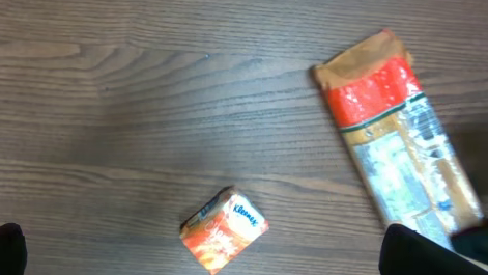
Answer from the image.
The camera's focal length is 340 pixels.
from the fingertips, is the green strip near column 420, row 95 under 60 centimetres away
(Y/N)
Y.
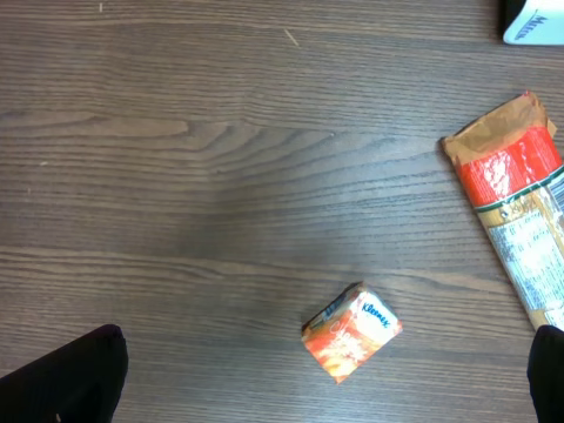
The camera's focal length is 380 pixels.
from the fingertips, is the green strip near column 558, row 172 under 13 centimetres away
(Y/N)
N.
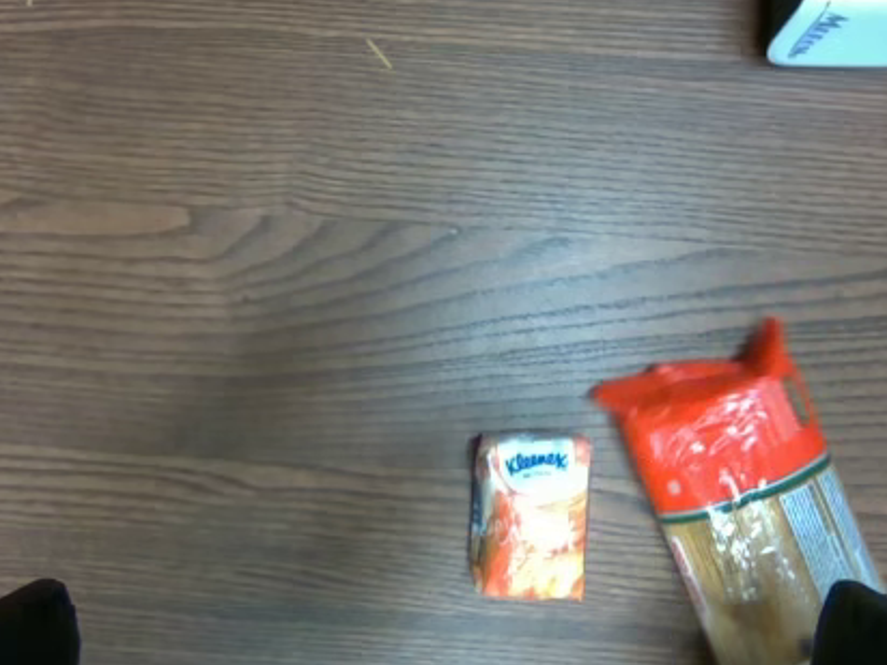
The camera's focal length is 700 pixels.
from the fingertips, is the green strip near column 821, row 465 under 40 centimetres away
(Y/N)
Y.
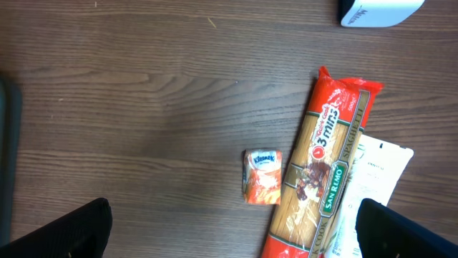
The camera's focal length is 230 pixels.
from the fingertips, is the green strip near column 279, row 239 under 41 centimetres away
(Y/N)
Y.
